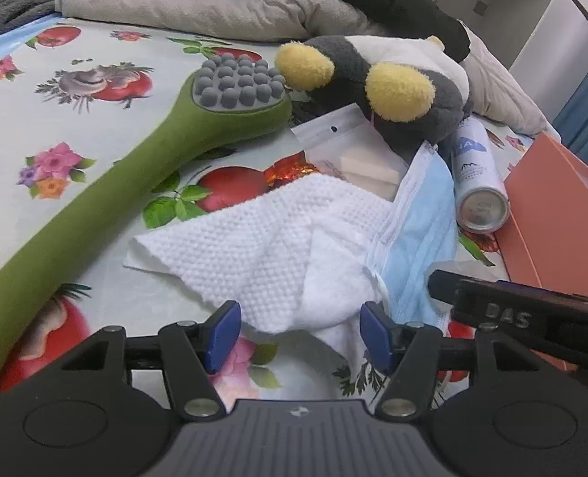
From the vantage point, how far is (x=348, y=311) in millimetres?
159

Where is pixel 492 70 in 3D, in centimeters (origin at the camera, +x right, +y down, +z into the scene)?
(59.9, -50.7, 78.1)

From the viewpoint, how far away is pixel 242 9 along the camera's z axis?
1.347ft

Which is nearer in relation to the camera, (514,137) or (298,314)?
(298,314)

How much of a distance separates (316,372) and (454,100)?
0.27 meters

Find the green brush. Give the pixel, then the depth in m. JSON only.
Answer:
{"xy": [92, 201], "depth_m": 0.162}

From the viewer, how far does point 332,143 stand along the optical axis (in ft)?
0.84

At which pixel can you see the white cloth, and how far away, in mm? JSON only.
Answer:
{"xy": [275, 250], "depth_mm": 173}

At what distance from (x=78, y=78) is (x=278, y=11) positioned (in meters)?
0.30

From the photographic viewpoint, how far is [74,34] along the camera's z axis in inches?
11.87

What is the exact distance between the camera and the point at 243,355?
0.16 m

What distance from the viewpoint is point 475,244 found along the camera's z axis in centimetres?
30.2

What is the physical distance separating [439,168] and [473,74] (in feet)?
1.45

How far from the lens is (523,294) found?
12.9cm

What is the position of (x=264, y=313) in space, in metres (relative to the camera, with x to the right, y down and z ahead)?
(-0.014, 0.035, 0.153)

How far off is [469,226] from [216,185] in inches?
9.67

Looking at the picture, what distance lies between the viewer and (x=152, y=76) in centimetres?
29.7

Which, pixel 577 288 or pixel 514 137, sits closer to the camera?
pixel 577 288

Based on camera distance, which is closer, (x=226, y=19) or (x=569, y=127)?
(x=226, y=19)
